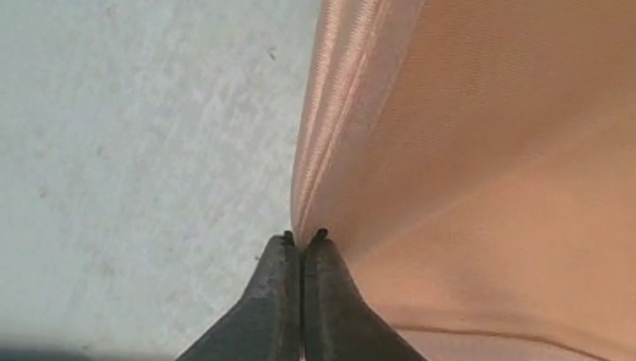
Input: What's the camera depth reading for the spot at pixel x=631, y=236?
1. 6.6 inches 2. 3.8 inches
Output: 1.
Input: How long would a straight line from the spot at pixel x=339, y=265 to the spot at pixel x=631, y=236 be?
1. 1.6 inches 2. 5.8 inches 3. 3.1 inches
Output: 3.
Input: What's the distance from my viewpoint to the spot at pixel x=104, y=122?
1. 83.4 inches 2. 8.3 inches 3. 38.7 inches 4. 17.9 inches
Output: 2.
